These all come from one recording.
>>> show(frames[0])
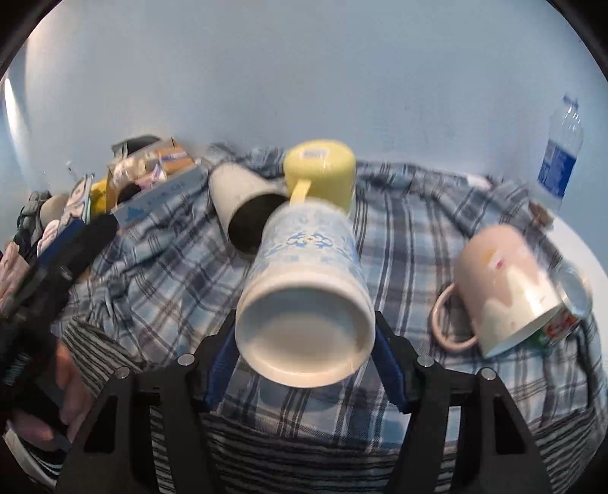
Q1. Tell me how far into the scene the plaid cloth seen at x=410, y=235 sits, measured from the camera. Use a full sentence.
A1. From where the picture was taken, the plaid cloth seen at x=410, y=235 is about 268 millimeters away.

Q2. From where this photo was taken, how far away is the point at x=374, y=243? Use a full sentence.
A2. The camera's distance to the point at x=374, y=243 comes out to 267 millimeters.

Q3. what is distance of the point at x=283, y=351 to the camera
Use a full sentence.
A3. The range from the camera to the point at x=283, y=351 is 93 millimeters.

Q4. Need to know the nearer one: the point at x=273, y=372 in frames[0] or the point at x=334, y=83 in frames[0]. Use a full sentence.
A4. Between the point at x=273, y=372 in frames[0] and the point at x=334, y=83 in frames[0], the one that comes first in depth is the point at x=273, y=372 in frames[0].

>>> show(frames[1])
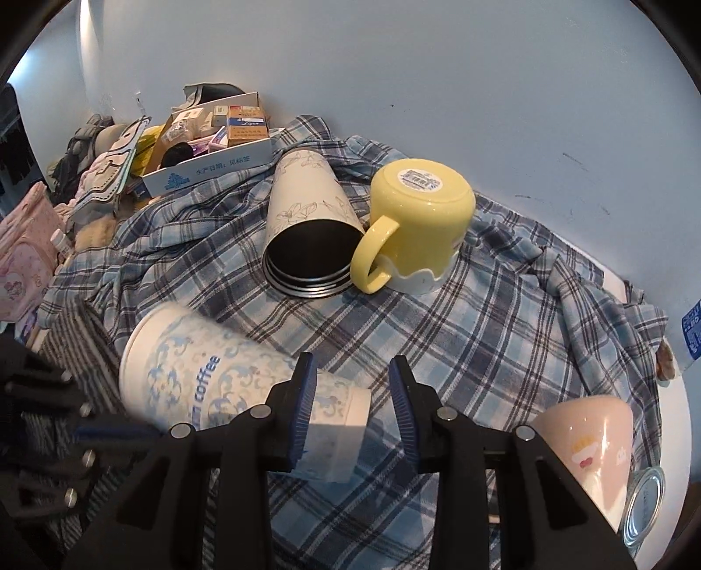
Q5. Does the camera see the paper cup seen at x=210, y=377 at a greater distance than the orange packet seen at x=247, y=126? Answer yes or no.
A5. No.

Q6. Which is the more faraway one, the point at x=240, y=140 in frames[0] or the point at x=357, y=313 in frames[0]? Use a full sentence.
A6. In terms of distance to the camera, between the point at x=240, y=140 in frames[0] and the point at x=357, y=313 in frames[0] the larger belongs to the point at x=240, y=140 in frames[0].

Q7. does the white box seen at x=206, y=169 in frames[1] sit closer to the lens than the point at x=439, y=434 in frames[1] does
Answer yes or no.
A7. No.

